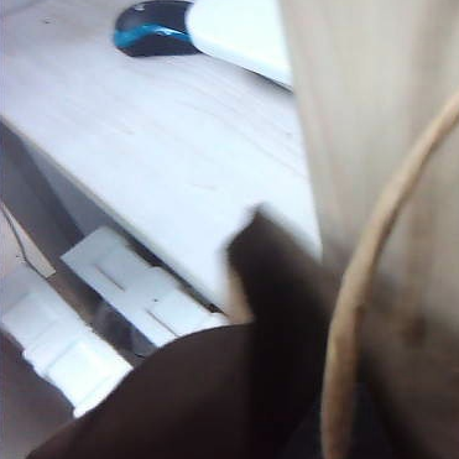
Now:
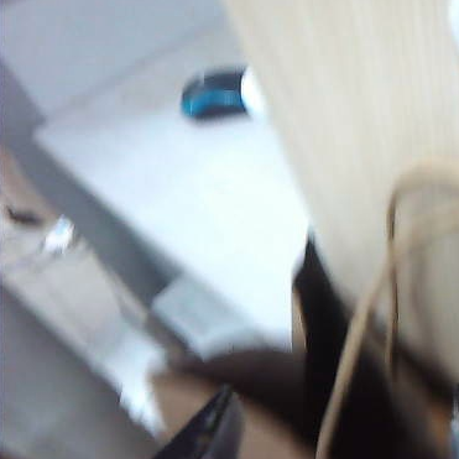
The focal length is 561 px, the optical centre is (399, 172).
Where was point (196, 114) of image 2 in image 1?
[130, 48]
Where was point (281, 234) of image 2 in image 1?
[226, 181]
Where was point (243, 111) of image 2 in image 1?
[188, 48]
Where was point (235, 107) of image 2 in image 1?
[179, 43]
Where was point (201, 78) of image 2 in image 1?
[138, 9]
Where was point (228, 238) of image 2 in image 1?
[165, 182]
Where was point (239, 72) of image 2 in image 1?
[183, 6]
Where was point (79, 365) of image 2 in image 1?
out of view
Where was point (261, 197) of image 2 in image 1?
[204, 141]
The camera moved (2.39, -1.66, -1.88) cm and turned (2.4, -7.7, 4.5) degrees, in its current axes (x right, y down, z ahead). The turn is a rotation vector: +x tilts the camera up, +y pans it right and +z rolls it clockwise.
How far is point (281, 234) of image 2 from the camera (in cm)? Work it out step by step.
Same point in image 1: (226, 181)
Lens distortion: small
Without the rotation = (226, 181) rotated by (-2.4, 7.7, -4.5) degrees = (308, 214)
Parallax in x = 308 - 281 = 27 px
Pixels from centre = 308 - 399 = -91 px
Depth = (focal length · move right - pixels from centre · move ahead) / parallax = (561 · 2.39 - (-91) · (-1.88)) / 27 = (1340.79 - 171.08) / 27 = 1169.71 / 27 = 43.3 cm
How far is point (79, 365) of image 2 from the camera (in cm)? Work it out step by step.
Same point in image 1: out of view, so can't triangulate
Depth by eye ≈ 79.5 cm
